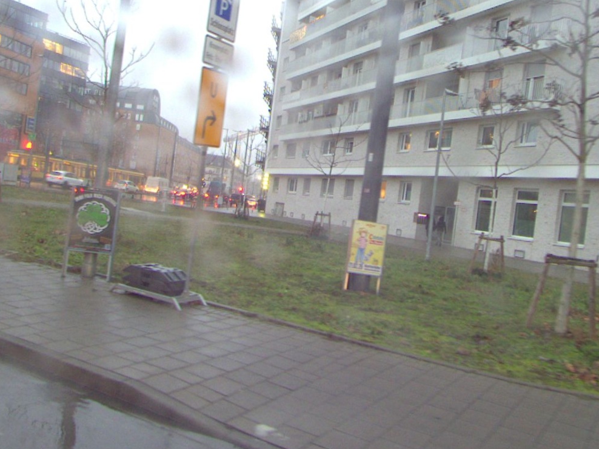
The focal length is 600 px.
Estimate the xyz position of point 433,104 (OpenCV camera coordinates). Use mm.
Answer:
(7795, -6719, 34815)

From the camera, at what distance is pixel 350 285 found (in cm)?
1032

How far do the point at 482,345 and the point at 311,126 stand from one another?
43324 mm

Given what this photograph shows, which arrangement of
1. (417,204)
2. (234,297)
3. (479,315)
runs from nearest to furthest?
(234,297) → (479,315) → (417,204)

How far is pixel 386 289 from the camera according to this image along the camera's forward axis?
11.2 metres

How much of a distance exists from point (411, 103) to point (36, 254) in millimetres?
32101

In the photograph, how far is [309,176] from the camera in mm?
51753

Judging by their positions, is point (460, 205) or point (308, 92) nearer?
point (460, 205)

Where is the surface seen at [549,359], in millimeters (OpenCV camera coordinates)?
(2882, 1501, 6959)

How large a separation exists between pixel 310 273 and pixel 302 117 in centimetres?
4151

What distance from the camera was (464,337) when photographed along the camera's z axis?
25.8 ft

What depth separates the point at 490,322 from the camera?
29.6 ft

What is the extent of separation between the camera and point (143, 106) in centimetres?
709

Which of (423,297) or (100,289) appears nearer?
(100,289)

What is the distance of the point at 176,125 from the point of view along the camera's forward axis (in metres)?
7.17

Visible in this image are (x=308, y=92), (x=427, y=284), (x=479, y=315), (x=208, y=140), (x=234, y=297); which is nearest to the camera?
(x=208, y=140)

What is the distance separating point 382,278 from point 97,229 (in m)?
4.84

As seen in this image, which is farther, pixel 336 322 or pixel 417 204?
pixel 417 204

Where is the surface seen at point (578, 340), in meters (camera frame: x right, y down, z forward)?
(3.61, 1.44, 7.80)

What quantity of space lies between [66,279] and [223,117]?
3.10m

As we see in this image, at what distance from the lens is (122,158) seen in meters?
7.13

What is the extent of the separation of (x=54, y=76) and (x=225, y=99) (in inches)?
271

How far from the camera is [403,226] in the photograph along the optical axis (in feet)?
126
